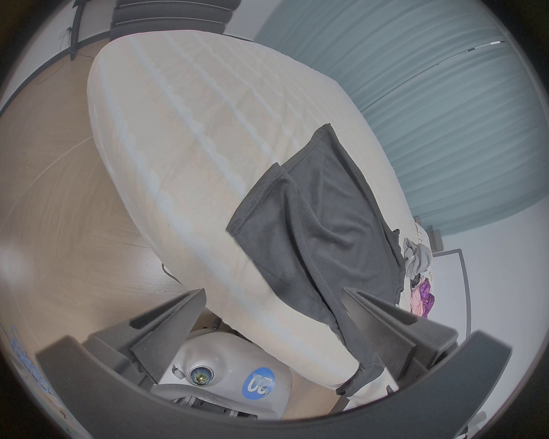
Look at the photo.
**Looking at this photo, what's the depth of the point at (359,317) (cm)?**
Maybe 6.9 centimeters.

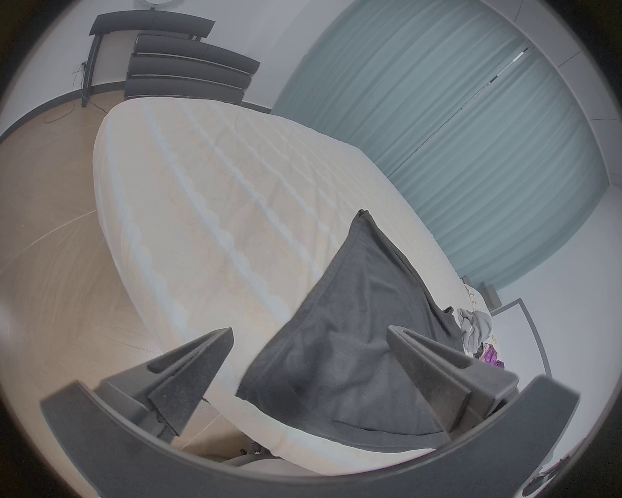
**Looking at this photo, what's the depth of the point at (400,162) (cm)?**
Maybe 132.4 centimeters.

